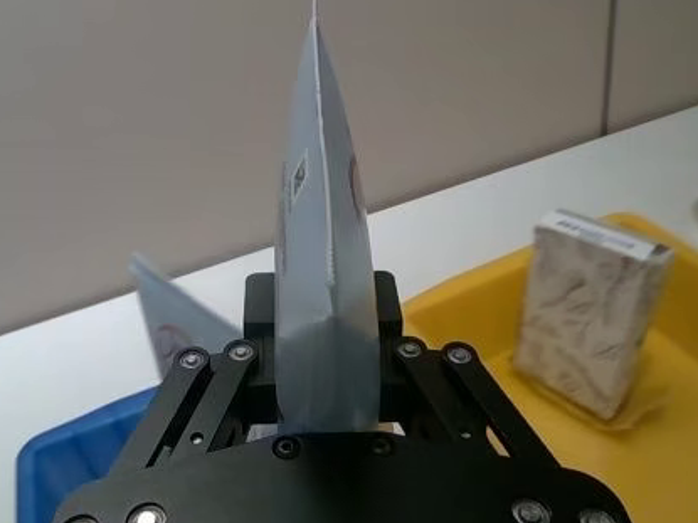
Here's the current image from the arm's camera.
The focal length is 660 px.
1. How much more remote from the camera is pixel (x=76, y=288) than pixel (x=682, y=503)?
5.4 in
2. depth of pixel (x=21, y=64)
15.7 in
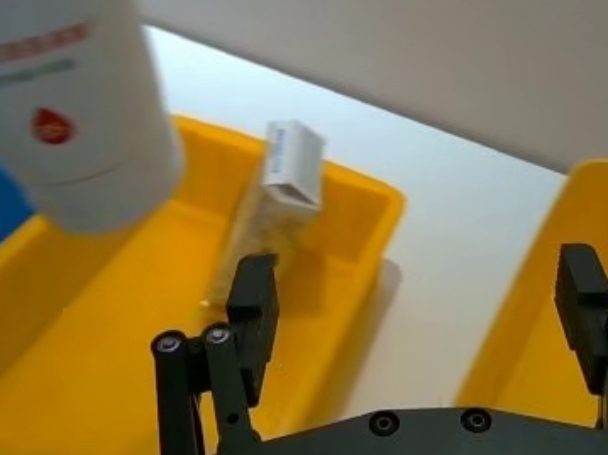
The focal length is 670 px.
3. How much more remote from the camera is pixel (x=515, y=235) than pixel (x=305, y=347)?
3.3 in
4. depth of pixel (x=515, y=109)
21.4 in
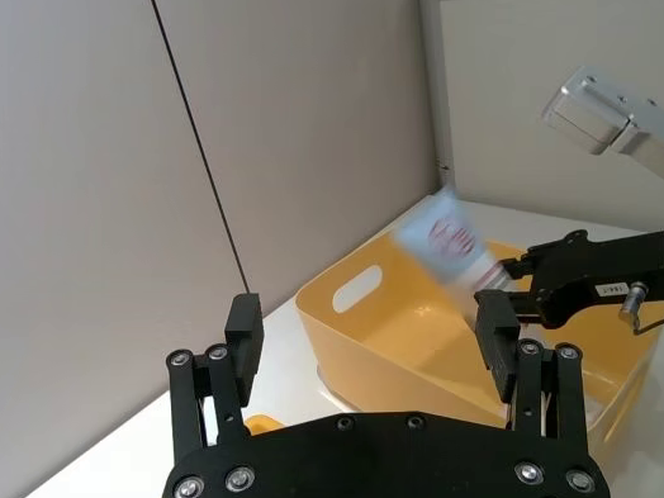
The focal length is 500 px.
5. How much more remote from the camera is pixel (x=147, y=354) than pixel (x=489, y=493)?
18.2 in
6. depth of pixel (x=469, y=36)
29.3 in
